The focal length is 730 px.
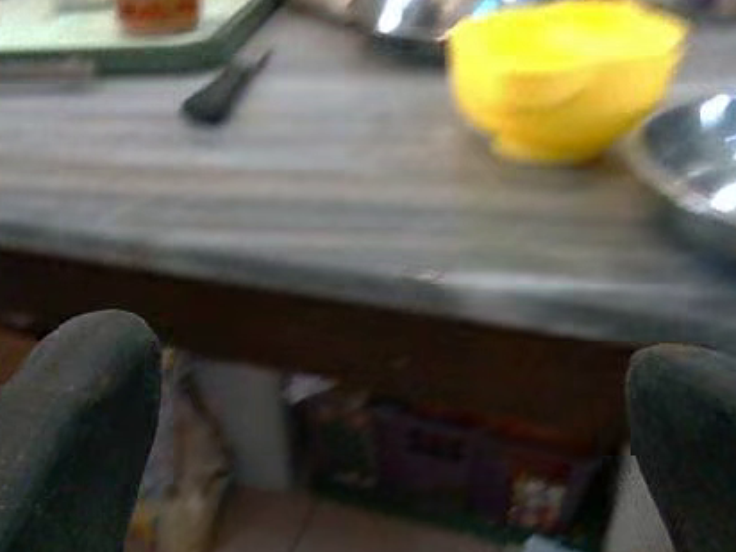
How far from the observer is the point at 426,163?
37.6 cm

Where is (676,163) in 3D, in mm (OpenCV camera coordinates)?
(132, -48, 319)

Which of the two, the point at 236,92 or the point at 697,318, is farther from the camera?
the point at 236,92

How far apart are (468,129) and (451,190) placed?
0.075 m

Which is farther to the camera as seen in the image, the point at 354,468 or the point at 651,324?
the point at 354,468

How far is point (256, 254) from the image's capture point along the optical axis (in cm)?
31.6

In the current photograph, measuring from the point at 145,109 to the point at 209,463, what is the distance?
658mm

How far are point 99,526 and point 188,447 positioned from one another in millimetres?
925

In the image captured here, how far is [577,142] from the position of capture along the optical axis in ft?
1.143

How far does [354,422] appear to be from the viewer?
3.421 ft

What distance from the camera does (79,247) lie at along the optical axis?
1.128ft

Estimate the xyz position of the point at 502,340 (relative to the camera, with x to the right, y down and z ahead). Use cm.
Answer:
(5.5, 2.6, 29.9)

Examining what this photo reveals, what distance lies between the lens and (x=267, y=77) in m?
0.508

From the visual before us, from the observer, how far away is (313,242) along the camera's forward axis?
31.9 centimetres

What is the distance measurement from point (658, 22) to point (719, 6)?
0.270m

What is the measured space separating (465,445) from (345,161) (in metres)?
0.692

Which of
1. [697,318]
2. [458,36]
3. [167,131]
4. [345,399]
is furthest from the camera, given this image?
[345,399]

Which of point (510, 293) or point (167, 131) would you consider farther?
point (167, 131)

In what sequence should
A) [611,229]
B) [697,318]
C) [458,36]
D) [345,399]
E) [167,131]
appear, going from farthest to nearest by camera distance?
[345,399], [167,131], [458,36], [611,229], [697,318]

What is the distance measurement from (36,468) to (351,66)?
0.484m

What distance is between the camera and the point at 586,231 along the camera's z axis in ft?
1.006

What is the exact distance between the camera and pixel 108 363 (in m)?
0.082

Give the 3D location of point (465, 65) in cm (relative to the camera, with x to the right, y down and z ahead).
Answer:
(4.5, -9.8, 34.5)
